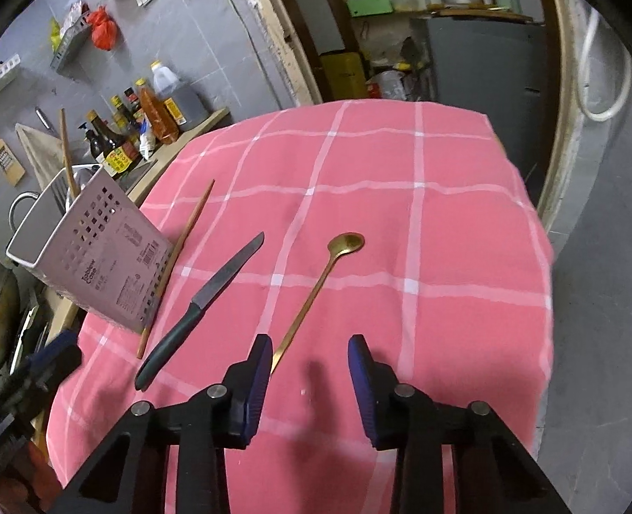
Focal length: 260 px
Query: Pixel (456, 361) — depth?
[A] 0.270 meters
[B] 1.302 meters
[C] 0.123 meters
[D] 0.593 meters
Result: C
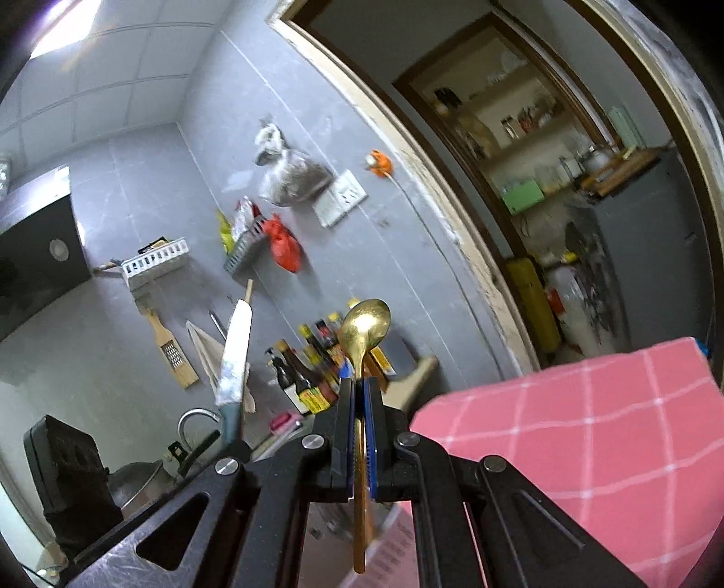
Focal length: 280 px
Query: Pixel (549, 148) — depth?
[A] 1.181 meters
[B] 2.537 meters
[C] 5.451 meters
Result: A
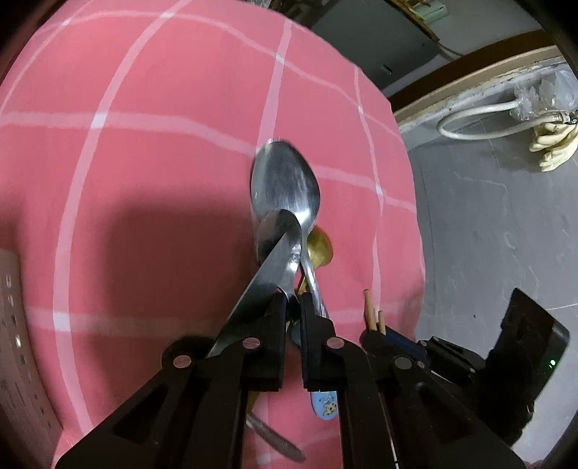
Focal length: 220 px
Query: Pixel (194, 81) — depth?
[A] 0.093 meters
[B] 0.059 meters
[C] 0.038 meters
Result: A
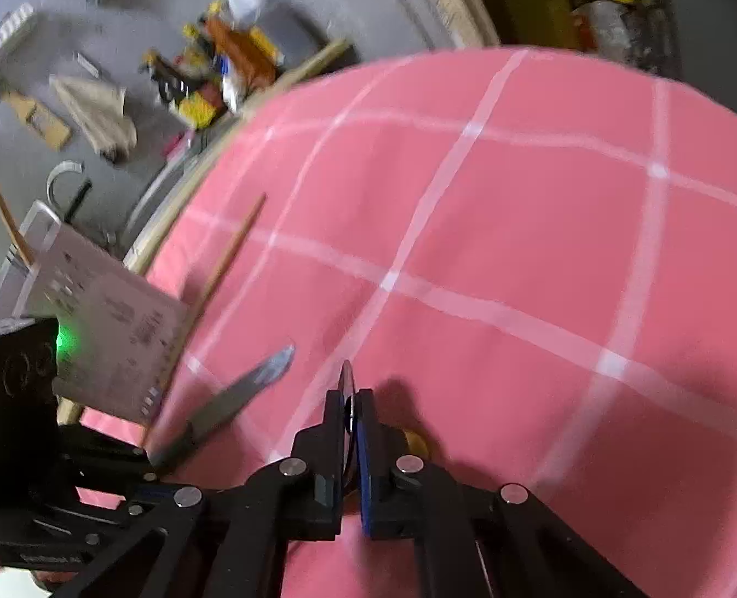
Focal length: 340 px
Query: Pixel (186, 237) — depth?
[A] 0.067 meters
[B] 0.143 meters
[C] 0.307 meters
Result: C
